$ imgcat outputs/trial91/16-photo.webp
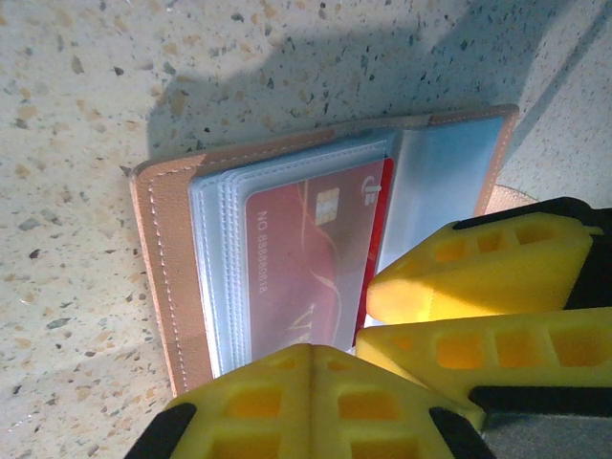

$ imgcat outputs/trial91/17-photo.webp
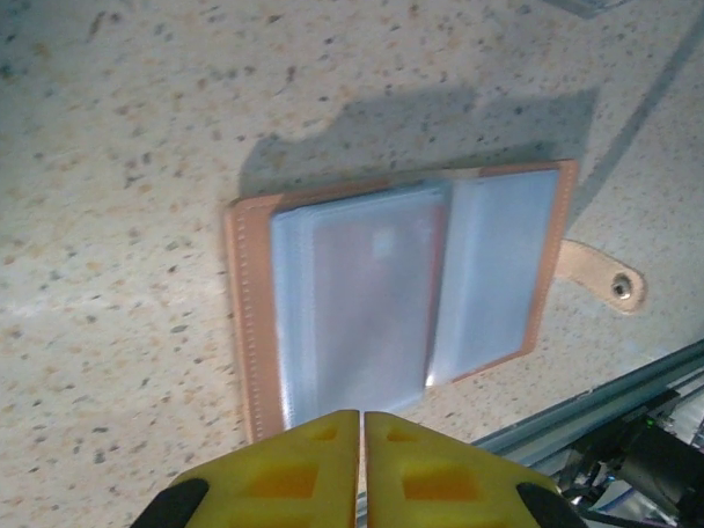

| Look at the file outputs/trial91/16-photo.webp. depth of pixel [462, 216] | 17cm |
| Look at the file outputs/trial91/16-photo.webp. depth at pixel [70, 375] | 10cm |
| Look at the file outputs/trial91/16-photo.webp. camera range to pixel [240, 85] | 9cm |
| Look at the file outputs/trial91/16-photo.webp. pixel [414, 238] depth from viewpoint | 15cm |
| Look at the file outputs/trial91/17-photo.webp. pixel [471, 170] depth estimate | 17cm |
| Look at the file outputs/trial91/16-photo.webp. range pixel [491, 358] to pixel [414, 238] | 7cm |
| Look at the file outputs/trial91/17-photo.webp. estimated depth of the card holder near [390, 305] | 17cm |
